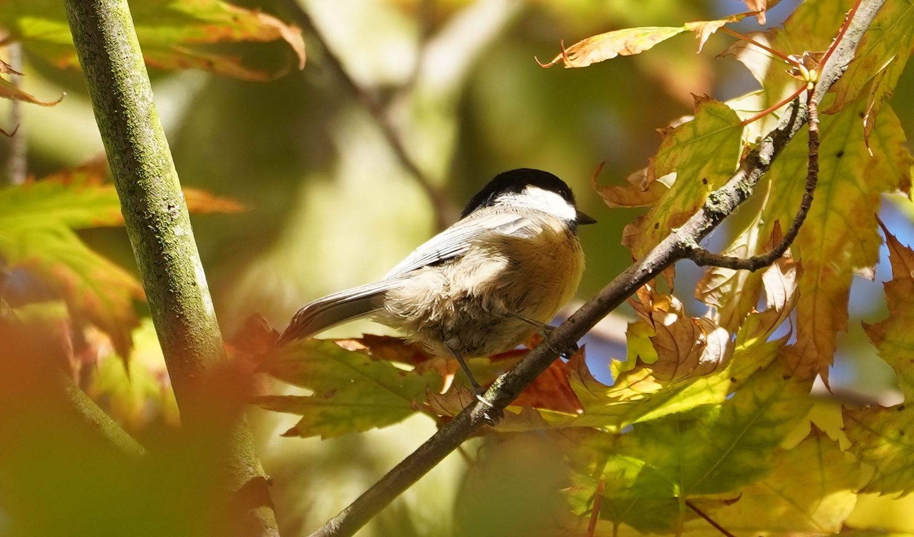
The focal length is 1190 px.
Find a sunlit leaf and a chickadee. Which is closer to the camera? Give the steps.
Sunlit leaf: at (690, 451), depth ≈ 31.8 cm
Chickadee: at (473, 275), depth ≈ 43.3 cm
Depths: 31.8 < 43.3
Answer: sunlit leaf
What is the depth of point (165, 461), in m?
0.196
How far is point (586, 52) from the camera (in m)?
0.312
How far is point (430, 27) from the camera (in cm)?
60.0
